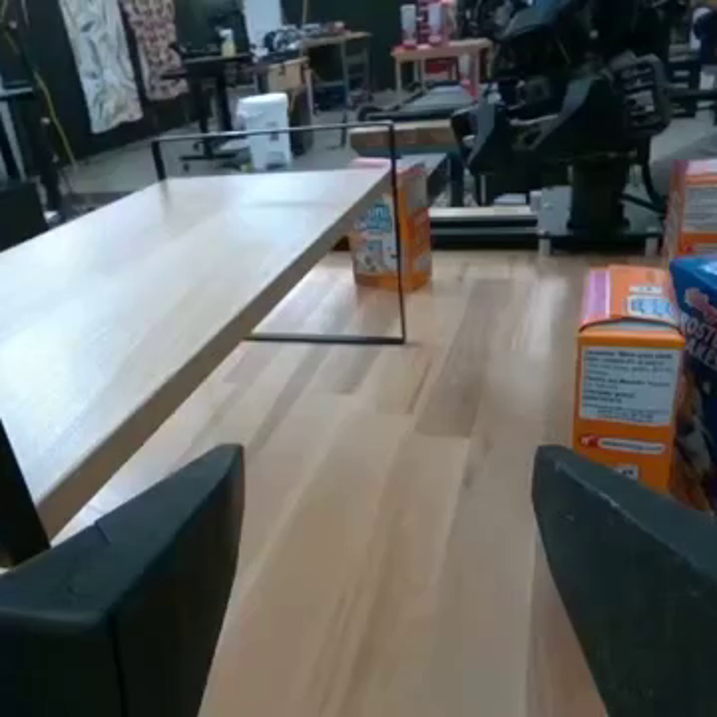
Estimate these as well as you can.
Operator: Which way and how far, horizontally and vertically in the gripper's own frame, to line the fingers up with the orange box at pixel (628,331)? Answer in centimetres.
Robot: Right: 10.6 centimetres, down: 2.1 centimetres.
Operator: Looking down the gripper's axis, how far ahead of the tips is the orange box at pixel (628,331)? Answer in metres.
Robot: Approximately 0.151 metres.
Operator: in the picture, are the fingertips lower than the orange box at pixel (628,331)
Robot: Yes.
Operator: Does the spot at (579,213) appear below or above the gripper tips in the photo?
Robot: Above.
